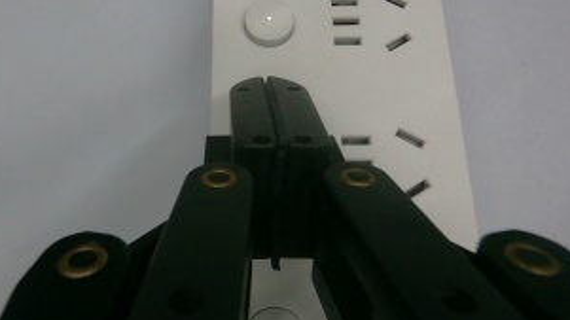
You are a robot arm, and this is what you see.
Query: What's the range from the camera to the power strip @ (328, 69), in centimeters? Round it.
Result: 12 centimeters
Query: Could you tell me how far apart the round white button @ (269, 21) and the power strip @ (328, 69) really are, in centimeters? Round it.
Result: 2 centimeters
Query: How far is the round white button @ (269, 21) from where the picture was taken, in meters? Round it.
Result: 0.12 meters
